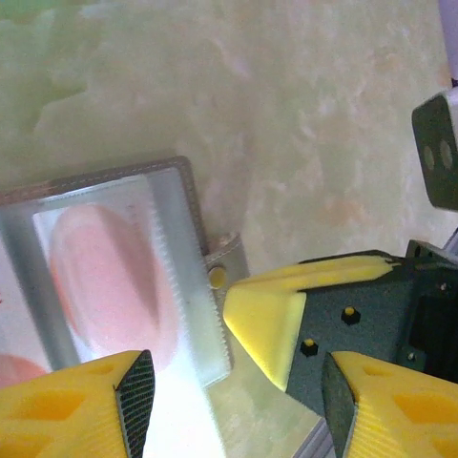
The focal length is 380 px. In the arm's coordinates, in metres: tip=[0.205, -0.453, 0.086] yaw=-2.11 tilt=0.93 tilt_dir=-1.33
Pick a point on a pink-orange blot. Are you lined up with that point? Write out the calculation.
Pink-orange blot: at (110, 277)
Going straight down, the gripper lands at: (127, 318)
Error right in the image ≈ -0.008 m
Error up in the image ≈ 0.016 m
Image right, in the arm's axes = (cos(yaw), sin(yaw)) = (cos(-2.11), sin(-2.11)) = (-0.513, -0.858)
Image up, in the arm's axes = (-sin(yaw), cos(yaw)) = (0.858, -0.513)
Move = error right * image right + error up * image up = -0.008 * (-0.513, -0.858) + 0.016 * (0.858, -0.513) = (0.018, -0.001) m
Target = tip + move = (0.205, -0.453) + (0.018, -0.001) = (0.223, -0.454) m
Distance to move = sqrt(0.018^2 + (-0.001)^2) = 0.018 m
Lined up (within 0.02 m)? 0.018 < 0.02, so yes
